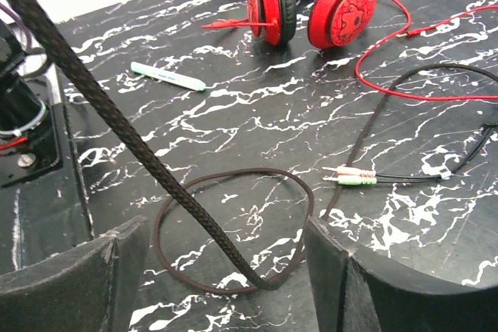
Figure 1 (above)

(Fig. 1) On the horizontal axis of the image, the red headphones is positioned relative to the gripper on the right.
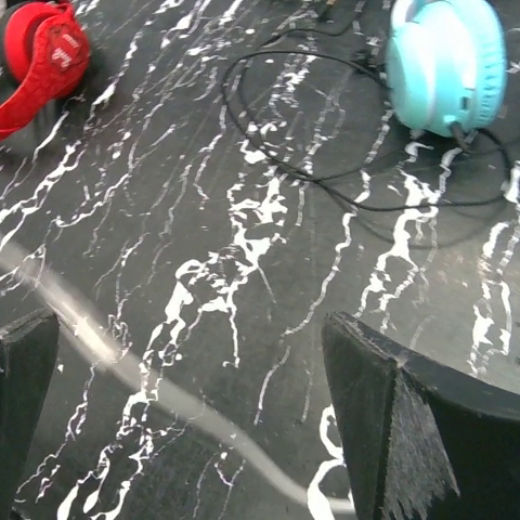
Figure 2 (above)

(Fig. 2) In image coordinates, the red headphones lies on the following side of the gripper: left.
